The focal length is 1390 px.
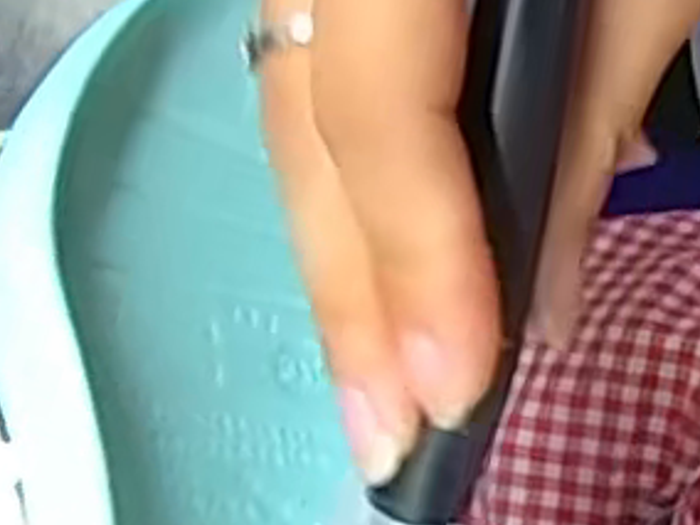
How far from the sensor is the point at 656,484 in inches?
18.40

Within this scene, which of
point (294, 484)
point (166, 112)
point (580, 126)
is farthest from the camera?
point (166, 112)

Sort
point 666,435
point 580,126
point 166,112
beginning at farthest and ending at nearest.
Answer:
point 666,435, point 166,112, point 580,126

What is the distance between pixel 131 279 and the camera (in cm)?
24.2

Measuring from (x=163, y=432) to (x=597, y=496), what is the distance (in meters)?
0.281

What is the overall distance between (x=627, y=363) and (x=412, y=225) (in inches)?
12.29

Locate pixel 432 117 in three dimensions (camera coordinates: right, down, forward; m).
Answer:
(0.010, -0.018, 0.167)

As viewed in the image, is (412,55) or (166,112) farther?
(166,112)

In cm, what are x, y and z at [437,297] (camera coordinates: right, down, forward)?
(1.1, 0.4, 17.1)

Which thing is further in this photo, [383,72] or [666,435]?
[666,435]

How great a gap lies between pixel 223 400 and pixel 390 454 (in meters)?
0.058

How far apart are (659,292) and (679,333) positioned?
2.3cm

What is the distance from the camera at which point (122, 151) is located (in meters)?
0.252

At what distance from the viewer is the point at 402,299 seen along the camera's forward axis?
17.5cm

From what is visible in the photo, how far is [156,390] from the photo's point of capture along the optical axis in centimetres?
22.9

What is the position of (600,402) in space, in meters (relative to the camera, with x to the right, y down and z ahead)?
(0.085, 0.048, 0.472)

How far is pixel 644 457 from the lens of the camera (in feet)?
1.542

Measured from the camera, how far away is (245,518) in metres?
0.223

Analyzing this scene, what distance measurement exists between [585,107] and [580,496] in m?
0.310

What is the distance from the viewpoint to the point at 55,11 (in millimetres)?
564

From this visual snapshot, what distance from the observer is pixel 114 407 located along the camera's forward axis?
0.218 metres

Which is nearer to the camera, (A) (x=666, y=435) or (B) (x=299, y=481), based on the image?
(B) (x=299, y=481)

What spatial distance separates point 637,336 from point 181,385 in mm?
267
